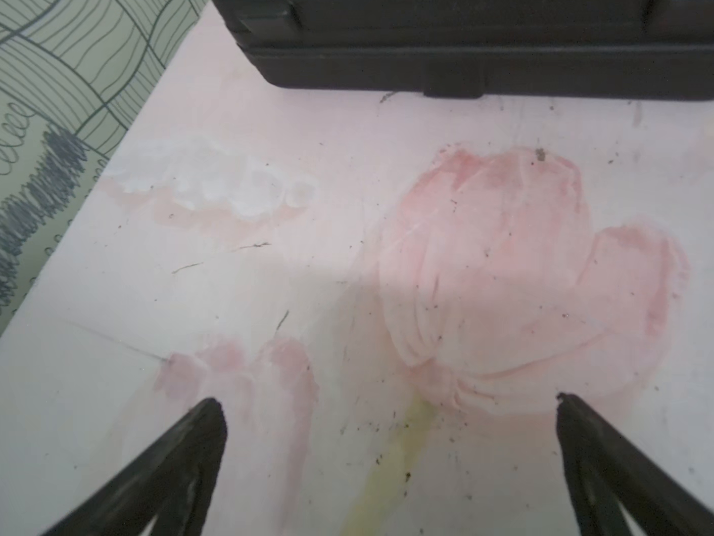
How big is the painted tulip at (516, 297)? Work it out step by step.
True span ≈ 9.4 cm
Endpoints: (434, 404), (587, 205)
Apparent span = √((587 - 434)² + (404 - 205)²) = 251 px
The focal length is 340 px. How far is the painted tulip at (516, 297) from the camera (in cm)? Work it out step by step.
Distance = focal length × true span / apparent span = 340 × 9.4 / 251 = 12.7 cm
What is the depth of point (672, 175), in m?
0.14
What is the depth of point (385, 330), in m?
0.14
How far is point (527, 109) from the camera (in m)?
0.16
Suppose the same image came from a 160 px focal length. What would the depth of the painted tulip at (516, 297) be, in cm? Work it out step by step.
Distance = focal length × true span / apparent span = 160 × 9.4 / 251 = 6.0 cm
